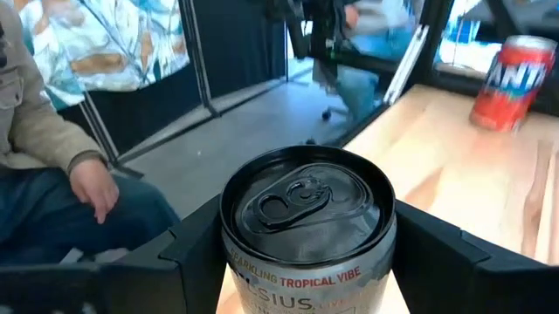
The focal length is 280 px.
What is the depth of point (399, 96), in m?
0.532
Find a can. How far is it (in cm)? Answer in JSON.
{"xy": [307, 203], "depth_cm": 8.7}
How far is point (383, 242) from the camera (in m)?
0.076
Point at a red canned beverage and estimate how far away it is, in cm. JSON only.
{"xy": [521, 68], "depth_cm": 37.0}
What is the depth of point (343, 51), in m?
0.689
